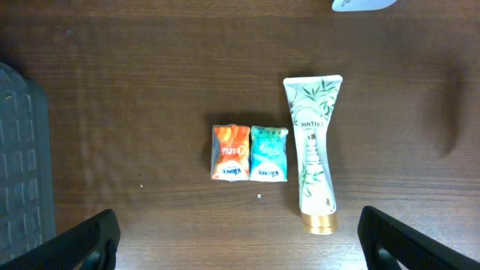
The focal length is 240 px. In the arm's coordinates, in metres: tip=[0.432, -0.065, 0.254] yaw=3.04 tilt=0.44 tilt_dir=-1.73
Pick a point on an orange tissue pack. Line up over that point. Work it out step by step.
Orange tissue pack: at (230, 143)
Spot straight below the gripper: (235, 157)
Gap right in the image ≈ -0.006 m
Gap up in the image ≈ 0.018 m
Image right, in the arm's axes = (cos(yaw), sin(yaw)) = (cos(3.04), sin(3.04)) = (-0.995, 0.101)
Image up, in the arm's axes = (-sin(yaw), cos(yaw)) = (-0.101, -0.995)
Move = gap right · image right + gap up · image up = -0.006 · (-0.995, 0.101) + 0.018 · (-0.101, -0.995) = (0.004, -0.019) m
Goal = tip + move = (0.432, -0.065) + (0.004, -0.019) = (0.436, -0.084) m
Distance to move = √(0.004² + (-0.019)²) = 0.019 m
Already lined up (within 0.02 m)? 0.019 < 0.02, so yes
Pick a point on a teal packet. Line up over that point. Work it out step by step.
Teal packet: at (268, 137)
Spot straight below the gripper: (235, 157)
Gap right in the image ≈ 0.044 m
Gap up in the image ≈ 0.028 m
Image right, in the arm's axes = (cos(yaw), sin(yaw)) = (cos(3.04), sin(3.04)) = (-0.995, 0.101)
Image up, in the arm's axes = (-sin(yaw), cos(yaw)) = (-0.101, -0.995)
Move = gap right · image right + gap up · image up = 0.044 · (-0.995, 0.101) + 0.028 · (-0.101, -0.995) = (-0.047, -0.023) m
Goal = tip + move = (0.432, -0.065) + (-0.047, -0.023) = (0.385, -0.088) m
Distance to move = √((-0.047)² + (-0.023)²) = 0.052 m
Already lined up (within 0.02 m)? 0.052 ≥ 0.02, so no
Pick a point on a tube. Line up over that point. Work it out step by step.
Tube: at (312, 91)
Spot straight below the gripper: (235, 157)
Gap right in the image ≈ 0.101 m
Gap up in the image ≈ 0.090 m
Image right, in the arm's axes = (cos(yaw), sin(yaw)) = (cos(3.04), sin(3.04)) = (-0.995, 0.101)
Image up, in the arm's axes = (-sin(yaw), cos(yaw)) = (-0.101, -0.995)
Move = gap right · image right + gap up · image up = 0.101 · (-0.995, 0.101) + 0.090 · (-0.101, -0.995) = (-0.110, -0.079) m
Goal = tip + move = (0.432, -0.065) + (-0.110, -0.079) = (0.322, -0.144) m
Distance to move = √((-0.110)² + (-0.079)²) = 0.135 m
Already lined up (within 0.02 m)? 0.135 ≥ 0.02, so no
